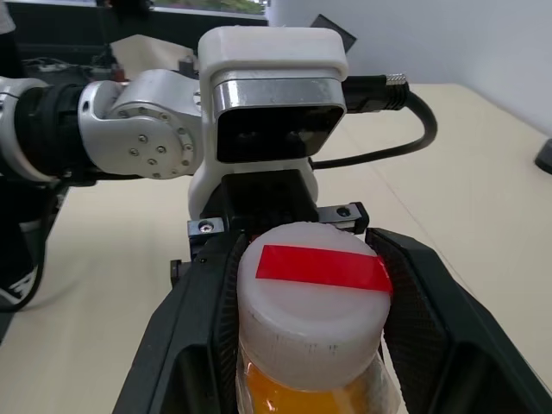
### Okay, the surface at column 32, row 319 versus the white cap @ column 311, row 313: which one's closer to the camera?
The white cap @ column 311, row 313.

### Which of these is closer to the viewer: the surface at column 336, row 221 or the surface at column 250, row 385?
The surface at column 250, row 385.

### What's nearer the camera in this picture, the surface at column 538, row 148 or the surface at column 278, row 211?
The surface at column 278, row 211.

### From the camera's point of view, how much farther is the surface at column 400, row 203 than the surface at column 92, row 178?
18.3 cm.

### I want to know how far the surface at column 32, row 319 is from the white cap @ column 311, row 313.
27.8 cm.

